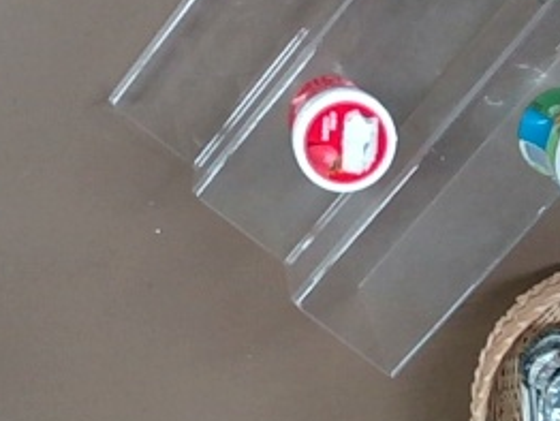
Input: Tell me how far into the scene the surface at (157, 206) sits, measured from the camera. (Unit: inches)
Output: about 23.8 inches
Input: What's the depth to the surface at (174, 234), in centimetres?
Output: about 61.2 centimetres
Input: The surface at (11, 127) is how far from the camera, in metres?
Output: about 0.582 metres
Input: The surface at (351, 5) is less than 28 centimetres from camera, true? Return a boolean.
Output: false
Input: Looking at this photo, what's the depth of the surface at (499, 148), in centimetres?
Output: about 57.8 centimetres
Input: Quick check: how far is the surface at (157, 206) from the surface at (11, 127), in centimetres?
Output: about 11.4 centimetres
